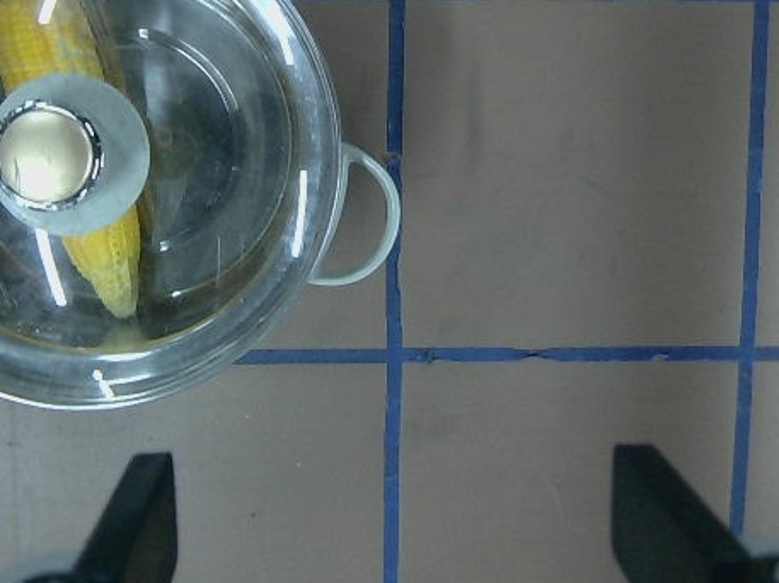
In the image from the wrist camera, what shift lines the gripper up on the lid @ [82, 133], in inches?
The move is 4 in to the left and 2 in up.
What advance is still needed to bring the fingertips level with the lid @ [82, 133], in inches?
About 6 in.
